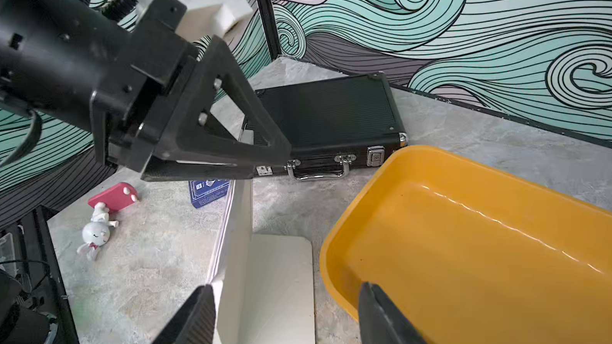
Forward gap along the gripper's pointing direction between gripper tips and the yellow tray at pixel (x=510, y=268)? 16.2 cm forward.
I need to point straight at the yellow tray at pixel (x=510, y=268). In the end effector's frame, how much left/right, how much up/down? Move 27.6 cm to the right and 17.1 cm down.
